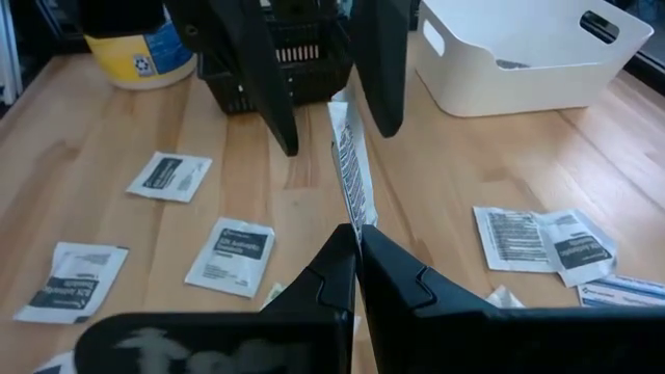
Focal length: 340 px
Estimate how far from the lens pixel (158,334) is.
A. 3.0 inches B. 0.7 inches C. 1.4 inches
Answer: C.
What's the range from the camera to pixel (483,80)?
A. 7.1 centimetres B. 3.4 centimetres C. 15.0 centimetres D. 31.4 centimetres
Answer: D.
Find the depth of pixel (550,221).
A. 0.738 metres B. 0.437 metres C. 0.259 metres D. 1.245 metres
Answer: C.
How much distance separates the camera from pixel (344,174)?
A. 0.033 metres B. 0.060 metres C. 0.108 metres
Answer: C.
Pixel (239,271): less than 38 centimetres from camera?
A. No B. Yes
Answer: B.
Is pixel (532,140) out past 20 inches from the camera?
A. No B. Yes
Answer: A.
